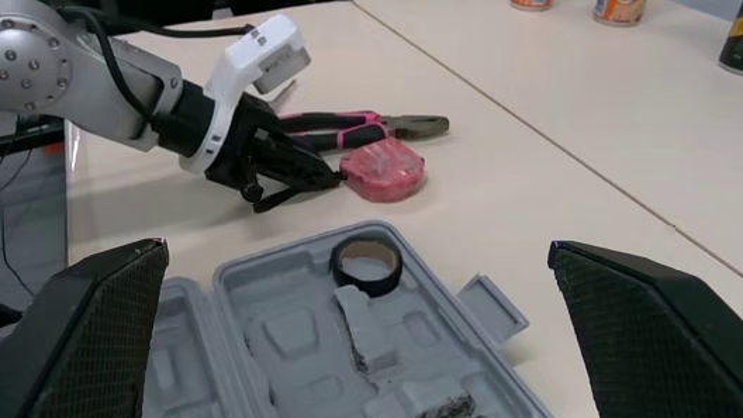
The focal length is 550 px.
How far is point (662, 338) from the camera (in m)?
0.071
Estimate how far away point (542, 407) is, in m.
0.247
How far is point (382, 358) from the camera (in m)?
0.277
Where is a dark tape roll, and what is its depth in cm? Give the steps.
Pixel: (360, 245)
Edge pixels: (333, 250), (400, 276)
Apparent size = sqrt((400 - 333)^2 + (276 - 250)^2) = 72 px
Physical size: about 4.4 cm
Distance = focal length * physical size / apparent size = 550 * 4.4 / 72 = 33.6 cm
